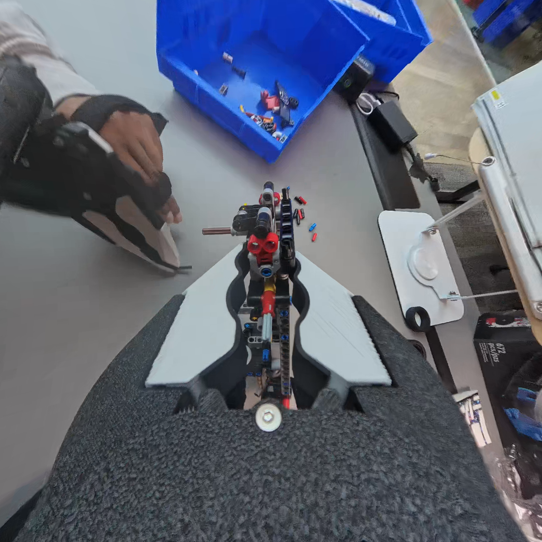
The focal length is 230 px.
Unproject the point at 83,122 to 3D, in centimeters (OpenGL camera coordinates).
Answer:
(-14.2, 11.3, -17.3)

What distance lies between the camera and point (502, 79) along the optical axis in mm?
2944

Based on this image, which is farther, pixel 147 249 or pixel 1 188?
pixel 147 249

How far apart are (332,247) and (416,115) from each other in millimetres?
2323

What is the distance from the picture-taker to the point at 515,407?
1.259 feet

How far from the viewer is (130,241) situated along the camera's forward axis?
239mm

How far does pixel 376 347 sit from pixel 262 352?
11.1 cm

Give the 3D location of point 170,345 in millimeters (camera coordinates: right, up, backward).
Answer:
(-32, -24, -73)

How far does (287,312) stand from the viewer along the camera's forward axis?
14.1cm

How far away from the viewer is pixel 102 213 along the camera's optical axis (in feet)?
0.706

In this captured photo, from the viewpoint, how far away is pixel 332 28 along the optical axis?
408 millimetres

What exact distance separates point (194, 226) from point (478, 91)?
390.4 centimetres

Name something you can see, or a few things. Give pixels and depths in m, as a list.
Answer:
- black tyre (418, 319): 0.401 m
- instruction booklet (516, 132): 0.291 m
- part-built lego chassis (262, 245): 0.114 m
- blue bin (205, 88): 0.308 m
- black box (504, 352): 0.399 m

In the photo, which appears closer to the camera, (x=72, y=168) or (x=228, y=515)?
(x=228, y=515)

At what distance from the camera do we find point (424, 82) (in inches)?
85.29

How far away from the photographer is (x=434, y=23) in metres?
2.667

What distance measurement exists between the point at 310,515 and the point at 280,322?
0.108m

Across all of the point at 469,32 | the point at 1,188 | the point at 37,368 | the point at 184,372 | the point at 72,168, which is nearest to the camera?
the point at 184,372
